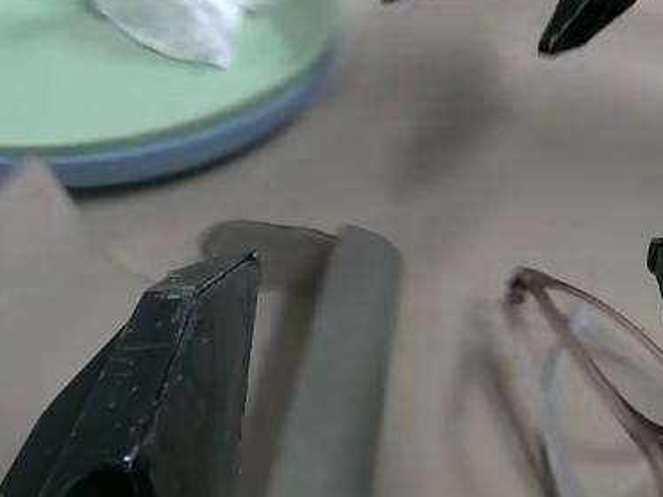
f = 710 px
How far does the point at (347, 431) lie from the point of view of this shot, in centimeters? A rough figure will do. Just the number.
17
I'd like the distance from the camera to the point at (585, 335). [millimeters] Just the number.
204
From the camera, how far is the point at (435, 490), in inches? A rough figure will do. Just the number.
7
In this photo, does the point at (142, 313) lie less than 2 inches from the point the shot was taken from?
No.
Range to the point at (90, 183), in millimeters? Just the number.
248
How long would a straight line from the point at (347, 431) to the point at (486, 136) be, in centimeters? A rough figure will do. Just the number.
15
